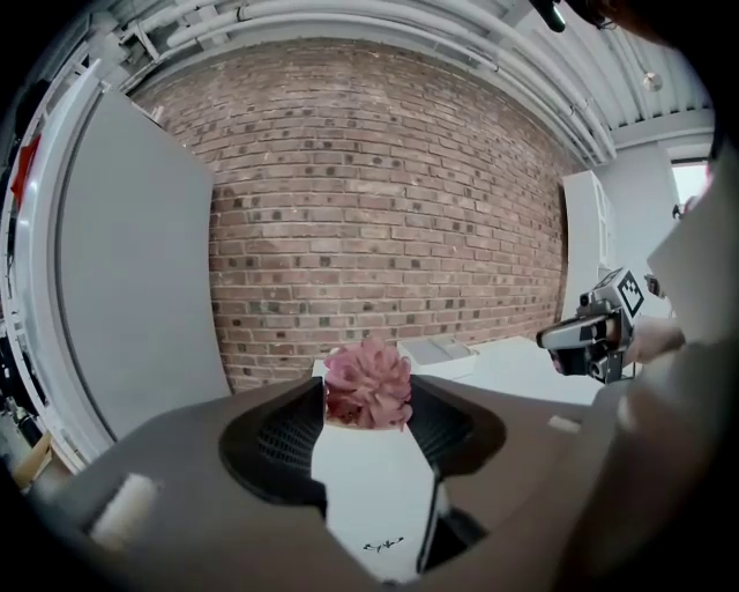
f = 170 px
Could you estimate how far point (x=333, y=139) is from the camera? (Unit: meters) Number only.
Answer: 0.561
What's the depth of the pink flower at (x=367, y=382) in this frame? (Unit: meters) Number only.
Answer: 0.090
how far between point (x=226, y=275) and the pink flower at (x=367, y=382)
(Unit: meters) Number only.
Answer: 0.739
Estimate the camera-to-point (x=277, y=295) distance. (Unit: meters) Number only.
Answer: 0.622
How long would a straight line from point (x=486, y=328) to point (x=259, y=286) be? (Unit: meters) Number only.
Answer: 1.107
